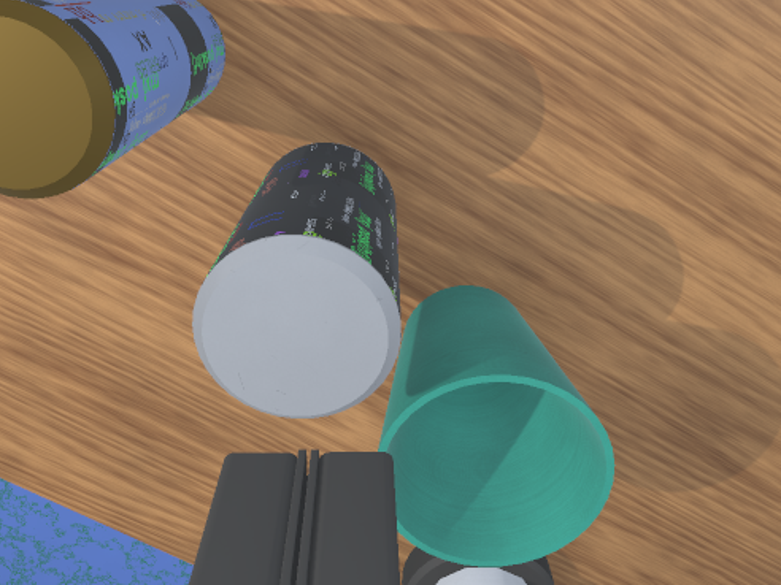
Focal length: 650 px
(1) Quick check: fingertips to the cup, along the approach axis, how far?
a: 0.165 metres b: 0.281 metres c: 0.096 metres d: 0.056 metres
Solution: a
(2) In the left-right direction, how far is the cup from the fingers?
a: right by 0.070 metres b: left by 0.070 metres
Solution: a
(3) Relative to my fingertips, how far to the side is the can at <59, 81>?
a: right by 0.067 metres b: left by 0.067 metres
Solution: b
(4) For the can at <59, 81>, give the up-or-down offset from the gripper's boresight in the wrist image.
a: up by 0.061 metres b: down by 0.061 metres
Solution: a
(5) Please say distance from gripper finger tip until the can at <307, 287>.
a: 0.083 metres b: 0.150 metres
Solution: a
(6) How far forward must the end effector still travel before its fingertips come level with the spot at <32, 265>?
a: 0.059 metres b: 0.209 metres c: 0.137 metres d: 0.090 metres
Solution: b
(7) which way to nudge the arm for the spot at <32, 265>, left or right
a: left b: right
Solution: a
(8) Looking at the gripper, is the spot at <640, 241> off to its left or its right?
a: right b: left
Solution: a
